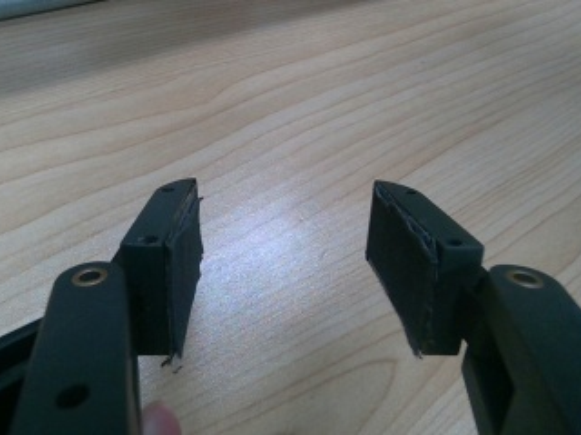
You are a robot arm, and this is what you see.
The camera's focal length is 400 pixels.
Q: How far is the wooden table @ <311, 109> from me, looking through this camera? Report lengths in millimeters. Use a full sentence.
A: The z-distance from the camera to the wooden table @ <311, 109> is 177 millimeters.
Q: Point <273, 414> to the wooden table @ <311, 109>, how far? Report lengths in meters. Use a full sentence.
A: The 3D distance between point <273, 414> and the wooden table @ <311, 109> comes to 0.124 meters.
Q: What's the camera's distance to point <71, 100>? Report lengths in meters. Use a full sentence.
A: Relative to the camera, point <71, 100> sits at a depth of 0.148 meters.
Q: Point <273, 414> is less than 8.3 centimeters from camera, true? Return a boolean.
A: False
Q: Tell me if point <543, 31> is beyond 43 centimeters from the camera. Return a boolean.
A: False
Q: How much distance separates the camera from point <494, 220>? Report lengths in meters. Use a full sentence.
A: Point <494, 220> lies at roughly 0.171 meters from the camera.
